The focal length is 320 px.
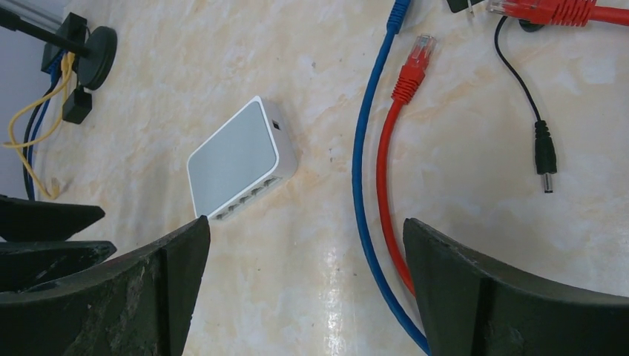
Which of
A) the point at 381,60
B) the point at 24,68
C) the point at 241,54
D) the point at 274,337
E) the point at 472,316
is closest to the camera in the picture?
the point at 472,316

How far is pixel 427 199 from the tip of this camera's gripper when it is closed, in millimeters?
81

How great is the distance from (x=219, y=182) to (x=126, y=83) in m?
0.318

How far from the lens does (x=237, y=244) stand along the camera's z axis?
0.901 ft

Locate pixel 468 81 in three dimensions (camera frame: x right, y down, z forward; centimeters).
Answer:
(8.9, -5.8, 18.6)

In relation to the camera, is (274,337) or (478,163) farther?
(274,337)

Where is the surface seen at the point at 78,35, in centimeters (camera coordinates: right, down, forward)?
(-45.8, -28.1, 61.5)

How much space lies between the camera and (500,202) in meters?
0.166

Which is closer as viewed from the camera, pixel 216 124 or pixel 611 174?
pixel 611 174

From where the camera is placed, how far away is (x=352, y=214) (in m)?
0.215

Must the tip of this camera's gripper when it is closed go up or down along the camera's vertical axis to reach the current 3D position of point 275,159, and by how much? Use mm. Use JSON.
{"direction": "up", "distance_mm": 36}

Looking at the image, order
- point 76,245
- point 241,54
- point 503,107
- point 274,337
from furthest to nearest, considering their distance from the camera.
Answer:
point 241,54
point 76,245
point 274,337
point 503,107

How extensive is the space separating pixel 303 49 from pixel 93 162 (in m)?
0.412

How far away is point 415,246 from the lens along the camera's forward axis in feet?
0.432

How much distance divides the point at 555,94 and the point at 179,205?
1.065 feet

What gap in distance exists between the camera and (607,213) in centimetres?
14.1

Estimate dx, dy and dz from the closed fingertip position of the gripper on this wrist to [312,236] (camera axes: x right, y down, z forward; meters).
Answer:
(0.002, 0.020, 0.082)

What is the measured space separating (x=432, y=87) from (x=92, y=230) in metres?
0.483

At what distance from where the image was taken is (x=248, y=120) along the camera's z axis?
260 millimetres

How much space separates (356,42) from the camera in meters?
0.238

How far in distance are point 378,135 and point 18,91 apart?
88.5 centimetres

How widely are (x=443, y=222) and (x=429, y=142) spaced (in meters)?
0.049

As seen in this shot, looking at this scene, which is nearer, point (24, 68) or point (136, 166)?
point (136, 166)

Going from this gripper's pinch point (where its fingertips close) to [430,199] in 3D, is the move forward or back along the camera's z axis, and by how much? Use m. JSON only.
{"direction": "forward", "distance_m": 0.038}

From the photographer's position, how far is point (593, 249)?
5.57 inches

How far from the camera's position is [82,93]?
0.534 m

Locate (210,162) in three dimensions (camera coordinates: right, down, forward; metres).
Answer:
(-0.091, -0.015, 0.280)
